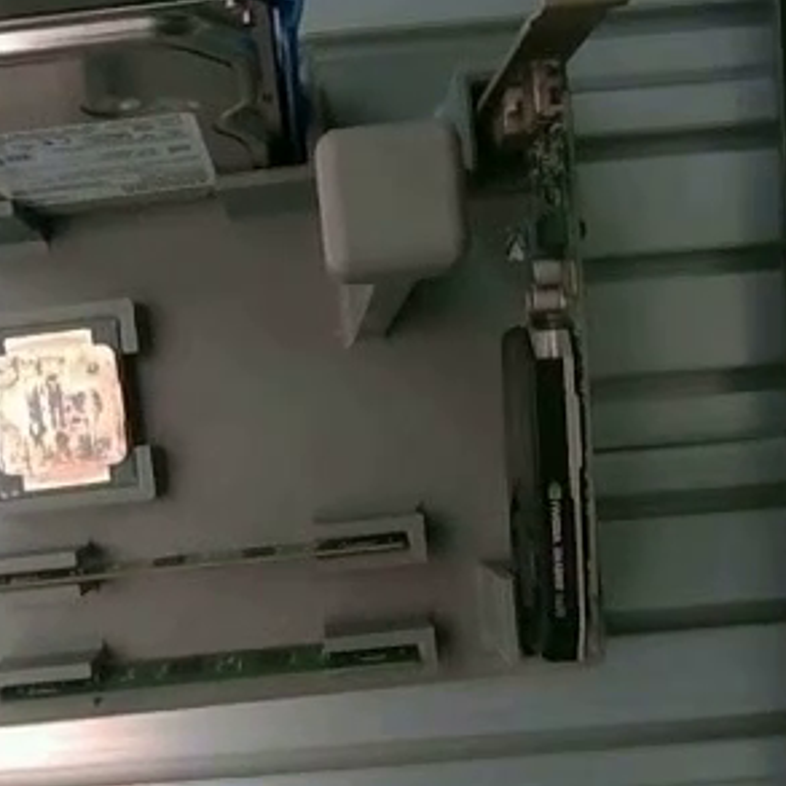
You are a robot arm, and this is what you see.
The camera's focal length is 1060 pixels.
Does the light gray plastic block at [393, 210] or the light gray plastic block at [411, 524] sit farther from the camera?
the light gray plastic block at [411, 524]
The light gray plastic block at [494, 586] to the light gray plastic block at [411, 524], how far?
3.3 centimeters
